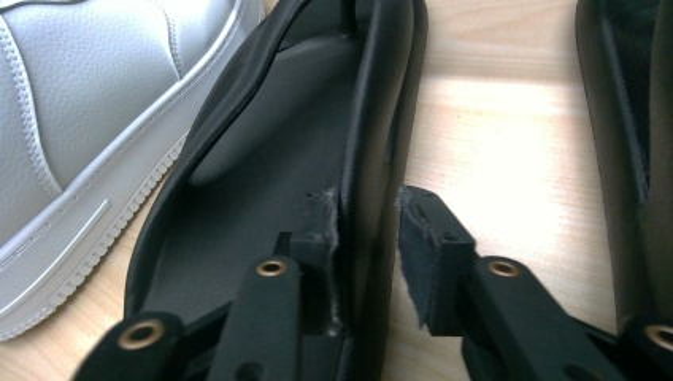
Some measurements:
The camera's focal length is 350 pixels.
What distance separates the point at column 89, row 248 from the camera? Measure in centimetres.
16.4 centimetres
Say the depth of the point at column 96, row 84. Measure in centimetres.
15.4 centimetres
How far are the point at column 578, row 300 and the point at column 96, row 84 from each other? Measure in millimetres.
208 millimetres
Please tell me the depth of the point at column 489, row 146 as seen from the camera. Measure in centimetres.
14.8 centimetres
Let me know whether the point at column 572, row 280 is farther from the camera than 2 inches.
yes
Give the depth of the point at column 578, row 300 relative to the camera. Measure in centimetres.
10.9 centimetres
